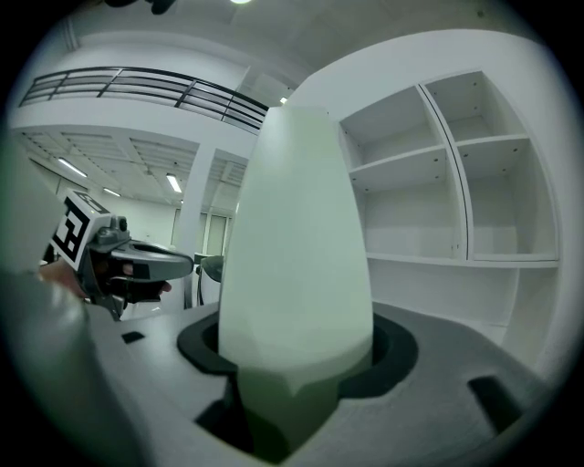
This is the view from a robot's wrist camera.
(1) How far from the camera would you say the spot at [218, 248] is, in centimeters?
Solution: It's about 621.7 centimeters away.
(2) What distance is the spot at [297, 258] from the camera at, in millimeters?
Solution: About 62 millimeters from the camera.
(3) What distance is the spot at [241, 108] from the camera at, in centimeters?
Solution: 194.9 centimeters, roughly.
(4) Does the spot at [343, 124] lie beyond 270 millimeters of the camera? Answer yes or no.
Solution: yes
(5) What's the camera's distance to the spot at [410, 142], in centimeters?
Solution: Somewhere near 48.2 centimeters.
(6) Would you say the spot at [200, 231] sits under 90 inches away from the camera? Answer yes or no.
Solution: no
